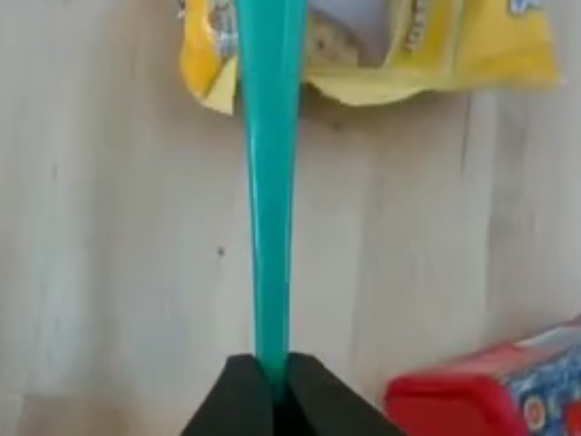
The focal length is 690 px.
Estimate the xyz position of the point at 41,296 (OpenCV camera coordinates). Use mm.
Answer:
(-63, 20, 165)

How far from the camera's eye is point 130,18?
7.62 inches

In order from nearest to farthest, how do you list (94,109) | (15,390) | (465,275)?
(15,390), (94,109), (465,275)

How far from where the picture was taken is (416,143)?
0.745 ft

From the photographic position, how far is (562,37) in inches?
10.53

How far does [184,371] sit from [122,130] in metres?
0.067

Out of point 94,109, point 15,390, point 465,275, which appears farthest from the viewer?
point 465,275

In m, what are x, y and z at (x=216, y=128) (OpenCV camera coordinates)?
(-0.022, -0.025, 0.198)

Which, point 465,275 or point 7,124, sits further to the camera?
point 465,275

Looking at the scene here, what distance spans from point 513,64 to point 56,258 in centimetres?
13.9

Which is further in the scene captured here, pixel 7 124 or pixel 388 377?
pixel 388 377

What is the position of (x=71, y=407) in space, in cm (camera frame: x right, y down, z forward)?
(-5.4, 4.7, 16.3)

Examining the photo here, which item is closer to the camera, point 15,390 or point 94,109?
point 15,390

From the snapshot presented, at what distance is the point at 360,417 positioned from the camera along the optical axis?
0.082m

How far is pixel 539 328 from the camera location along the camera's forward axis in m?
0.232

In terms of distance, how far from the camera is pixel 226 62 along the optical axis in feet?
0.563

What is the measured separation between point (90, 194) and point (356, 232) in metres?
0.079

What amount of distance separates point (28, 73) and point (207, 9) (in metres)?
0.050

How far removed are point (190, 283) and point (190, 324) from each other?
1.1cm

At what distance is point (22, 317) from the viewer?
0.533 ft

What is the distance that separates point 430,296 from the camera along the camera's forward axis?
21.6 cm

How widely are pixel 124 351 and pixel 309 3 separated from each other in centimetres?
9.9

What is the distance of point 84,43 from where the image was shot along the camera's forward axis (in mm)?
186
